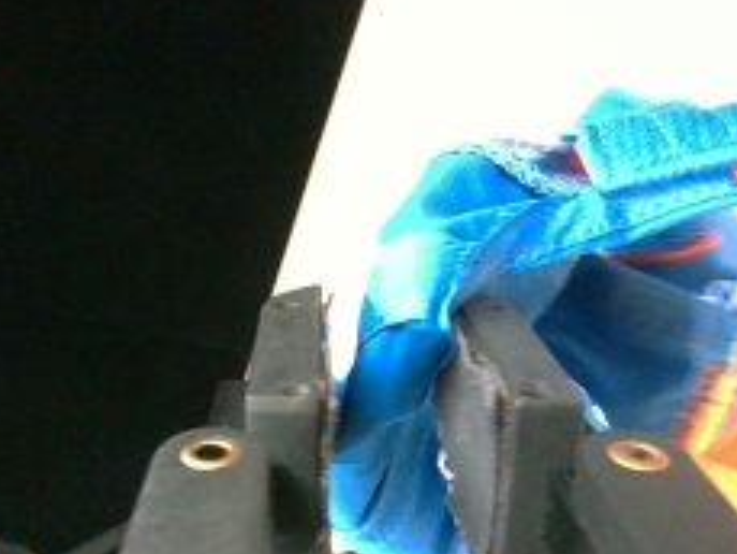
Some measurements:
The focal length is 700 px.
Could you figure out which of the spot at pixel [210, 33] and the spot at pixel [329, 146] is farther away? Tell me briefly.
The spot at pixel [210, 33] is further away.
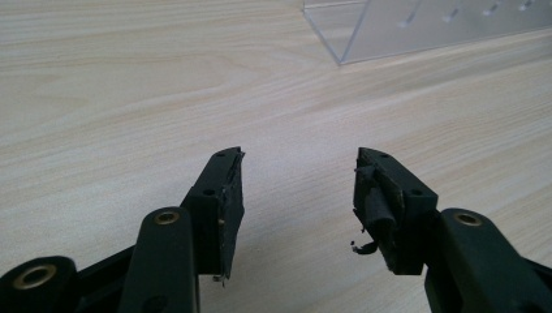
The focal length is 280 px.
Could you figure out which of the spot at pixel [475, 89] and the spot at pixel [194, 248] is farther away? Tell me briefly.
The spot at pixel [475, 89] is further away.
